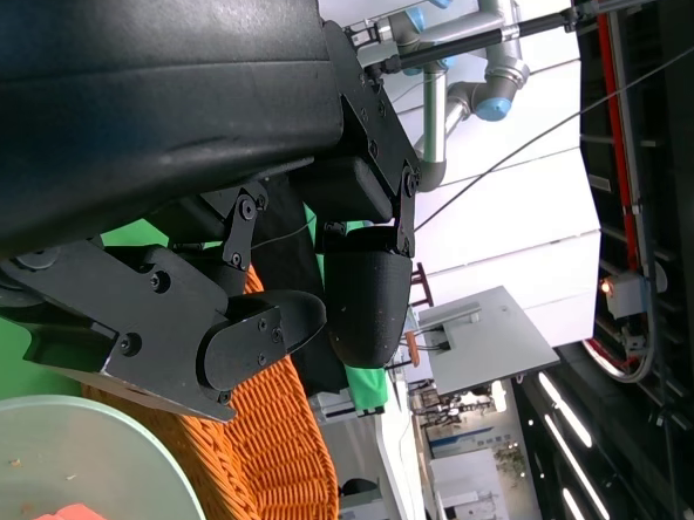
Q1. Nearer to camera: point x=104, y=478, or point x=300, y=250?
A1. point x=104, y=478

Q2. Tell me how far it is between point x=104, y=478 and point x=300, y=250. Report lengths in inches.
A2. 28.7

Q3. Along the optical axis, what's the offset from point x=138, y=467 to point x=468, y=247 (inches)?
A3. 71.1

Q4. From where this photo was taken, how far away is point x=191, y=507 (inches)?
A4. 8.6

